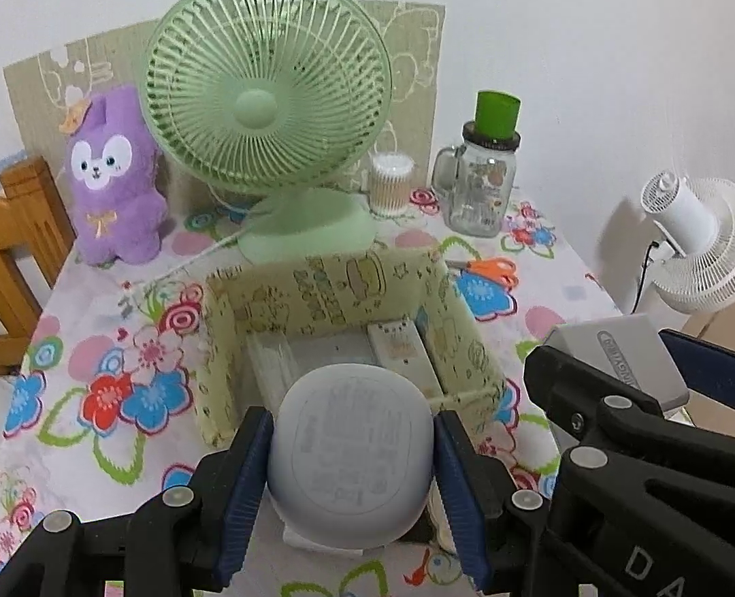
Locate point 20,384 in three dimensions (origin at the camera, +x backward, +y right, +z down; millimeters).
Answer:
(-332, -377, 92)

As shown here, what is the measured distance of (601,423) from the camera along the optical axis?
77 mm

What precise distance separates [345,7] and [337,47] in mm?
34

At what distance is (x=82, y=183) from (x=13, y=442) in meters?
0.309

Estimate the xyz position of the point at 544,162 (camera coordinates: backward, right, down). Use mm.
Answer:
(-655, 308, -237)

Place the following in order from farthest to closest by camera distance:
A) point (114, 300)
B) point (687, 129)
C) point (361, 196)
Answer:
point (687, 129) > point (361, 196) > point (114, 300)

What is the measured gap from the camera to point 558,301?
18.01 inches

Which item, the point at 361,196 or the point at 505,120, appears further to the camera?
the point at 361,196

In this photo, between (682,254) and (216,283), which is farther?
(682,254)

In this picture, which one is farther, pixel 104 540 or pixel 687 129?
pixel 687 129

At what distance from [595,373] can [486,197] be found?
429 mm

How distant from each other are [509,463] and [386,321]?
0.560 ft

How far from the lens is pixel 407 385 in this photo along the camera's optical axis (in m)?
0.115

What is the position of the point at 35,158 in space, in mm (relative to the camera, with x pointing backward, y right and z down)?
(-413, -447, -195)

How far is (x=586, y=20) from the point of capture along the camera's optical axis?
47.8 cm

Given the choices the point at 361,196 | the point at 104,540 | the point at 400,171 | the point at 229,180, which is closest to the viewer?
the point at 104,540

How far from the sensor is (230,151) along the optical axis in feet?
1.056

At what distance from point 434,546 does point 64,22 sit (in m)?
0.676

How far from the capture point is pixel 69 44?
1.150 feet

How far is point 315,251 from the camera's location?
479mm

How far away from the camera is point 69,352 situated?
14.55 inches

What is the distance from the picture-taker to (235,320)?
0.353 m

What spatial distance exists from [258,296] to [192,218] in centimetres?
28.3
